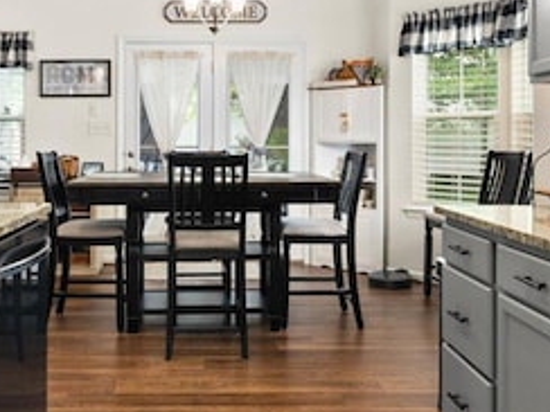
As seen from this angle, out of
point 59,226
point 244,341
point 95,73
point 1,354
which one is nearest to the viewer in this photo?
point 1,354

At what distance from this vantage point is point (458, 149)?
525cm

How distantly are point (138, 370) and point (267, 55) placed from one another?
11.4 feet

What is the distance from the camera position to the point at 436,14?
5.08 metres

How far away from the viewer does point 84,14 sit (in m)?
5.71

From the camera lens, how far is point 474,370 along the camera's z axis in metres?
2.25

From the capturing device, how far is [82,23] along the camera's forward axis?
5708 mm

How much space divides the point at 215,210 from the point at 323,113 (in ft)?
7.78

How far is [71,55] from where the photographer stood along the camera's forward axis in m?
5.71

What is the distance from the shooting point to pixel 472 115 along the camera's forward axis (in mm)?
5149

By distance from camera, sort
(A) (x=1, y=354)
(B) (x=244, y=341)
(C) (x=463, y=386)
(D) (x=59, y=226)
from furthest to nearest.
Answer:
(D) (x=59, y=226), (B) (x=244, y=341), (C) (x=463, y=386), (A) (x=1, y=354)

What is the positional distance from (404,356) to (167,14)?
369 centimetres

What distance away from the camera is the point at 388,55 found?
5482 millimetres

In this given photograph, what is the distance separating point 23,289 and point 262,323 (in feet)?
7.61

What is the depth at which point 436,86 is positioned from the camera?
17.4 feet

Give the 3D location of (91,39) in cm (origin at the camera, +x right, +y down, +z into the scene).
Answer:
(-164, -148, 572)

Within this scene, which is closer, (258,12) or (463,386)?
(463,386)

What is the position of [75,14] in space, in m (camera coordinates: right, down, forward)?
(-1.77, -1.70, 5.70)

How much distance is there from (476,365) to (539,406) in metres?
0.42

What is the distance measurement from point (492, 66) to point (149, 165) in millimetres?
2902

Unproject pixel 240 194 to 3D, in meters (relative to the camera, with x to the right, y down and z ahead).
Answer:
(-0.20, -0.07, 3.68)

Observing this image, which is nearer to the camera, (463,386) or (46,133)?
(463,386)

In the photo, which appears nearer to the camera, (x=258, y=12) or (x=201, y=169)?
(x=201, y=169)
